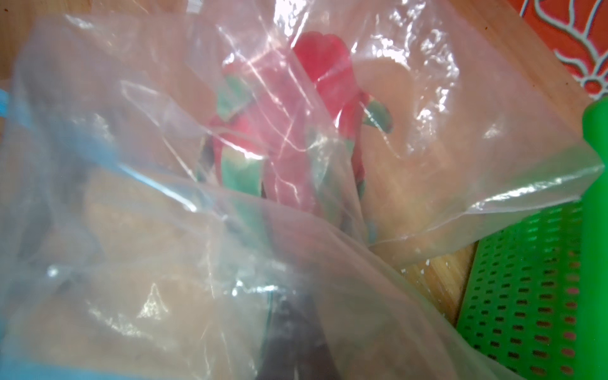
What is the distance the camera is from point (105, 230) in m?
0.14

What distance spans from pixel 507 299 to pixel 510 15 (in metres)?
0.48

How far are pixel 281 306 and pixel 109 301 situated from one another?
0.354 ft

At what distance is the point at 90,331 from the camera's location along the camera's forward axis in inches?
5.13

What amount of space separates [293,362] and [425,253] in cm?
14.3

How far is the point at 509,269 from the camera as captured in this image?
0.16m

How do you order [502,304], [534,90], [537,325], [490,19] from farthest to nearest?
[490,19]
[534,90]
[502,304]
[537,325]

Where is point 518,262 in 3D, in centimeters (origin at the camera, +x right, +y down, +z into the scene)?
(16.1, 5.3, 15.5)

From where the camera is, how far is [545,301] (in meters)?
0.12

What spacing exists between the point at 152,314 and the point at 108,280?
0.03m

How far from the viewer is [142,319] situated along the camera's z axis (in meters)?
0.14

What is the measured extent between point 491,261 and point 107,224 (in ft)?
0.96

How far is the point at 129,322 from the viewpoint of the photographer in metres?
0.14

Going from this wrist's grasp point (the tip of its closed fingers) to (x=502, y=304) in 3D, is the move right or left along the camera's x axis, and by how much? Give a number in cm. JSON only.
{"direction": "right", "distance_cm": 13.8}

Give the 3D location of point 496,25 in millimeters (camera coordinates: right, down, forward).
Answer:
(327, -245, 350)

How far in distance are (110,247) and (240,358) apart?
10.8 cm

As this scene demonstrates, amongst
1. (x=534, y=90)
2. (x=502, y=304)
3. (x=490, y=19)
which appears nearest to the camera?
(x=502, y=304)

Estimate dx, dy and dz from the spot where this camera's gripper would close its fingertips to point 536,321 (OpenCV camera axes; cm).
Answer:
(13.5, 2.2, 2.6)

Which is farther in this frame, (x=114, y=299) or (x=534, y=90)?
(x=534, y=90)

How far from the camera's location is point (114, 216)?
0.14 metres

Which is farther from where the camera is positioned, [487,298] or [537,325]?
[487,298]

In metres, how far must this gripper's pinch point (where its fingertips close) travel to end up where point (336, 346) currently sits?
0.06

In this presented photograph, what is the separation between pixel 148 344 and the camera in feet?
0.45

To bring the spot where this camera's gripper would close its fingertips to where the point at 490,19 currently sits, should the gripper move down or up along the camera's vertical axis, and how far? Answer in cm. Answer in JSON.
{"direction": "up", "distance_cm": 30.8}

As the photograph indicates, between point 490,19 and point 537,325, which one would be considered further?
point 490,19

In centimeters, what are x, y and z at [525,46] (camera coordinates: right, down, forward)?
(37.5, -21.3, 34.9)

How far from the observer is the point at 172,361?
0.443 ft
